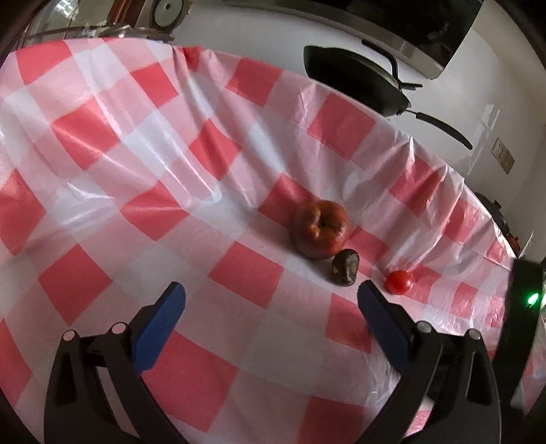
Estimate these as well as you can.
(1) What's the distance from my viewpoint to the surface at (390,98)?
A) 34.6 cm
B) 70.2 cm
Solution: A)
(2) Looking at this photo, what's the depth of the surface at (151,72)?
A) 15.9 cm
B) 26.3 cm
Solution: A)
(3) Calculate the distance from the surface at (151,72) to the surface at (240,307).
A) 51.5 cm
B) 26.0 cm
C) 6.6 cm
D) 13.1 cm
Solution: B)
